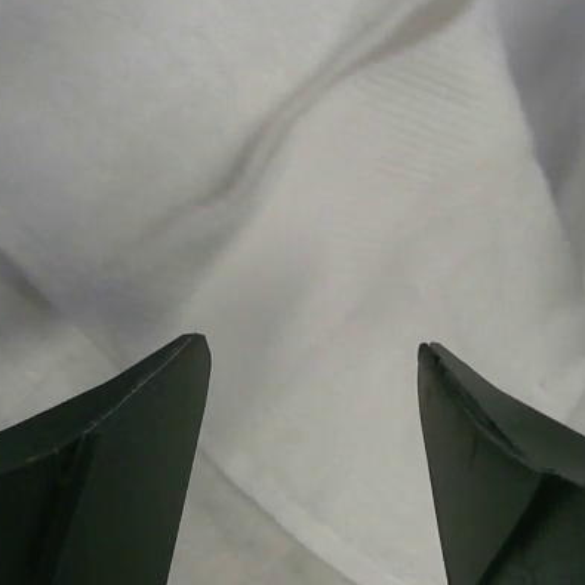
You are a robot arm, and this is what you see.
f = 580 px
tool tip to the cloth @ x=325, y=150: 104 mm.
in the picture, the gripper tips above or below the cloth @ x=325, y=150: Below.
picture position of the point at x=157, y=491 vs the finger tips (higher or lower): Lower.
